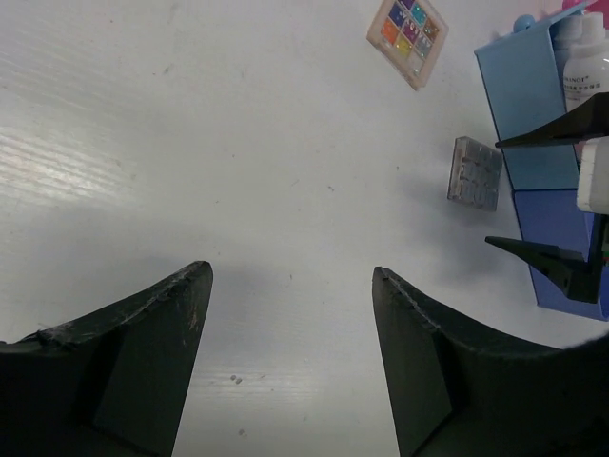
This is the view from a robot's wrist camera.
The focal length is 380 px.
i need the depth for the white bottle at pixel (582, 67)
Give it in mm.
Approximately 322mm.

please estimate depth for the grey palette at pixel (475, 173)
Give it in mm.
Approximately 384mm.

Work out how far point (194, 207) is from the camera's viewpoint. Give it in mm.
Approximately 243mm.

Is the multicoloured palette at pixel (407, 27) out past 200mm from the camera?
Yes.

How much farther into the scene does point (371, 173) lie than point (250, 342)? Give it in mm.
Approximately 53mm.

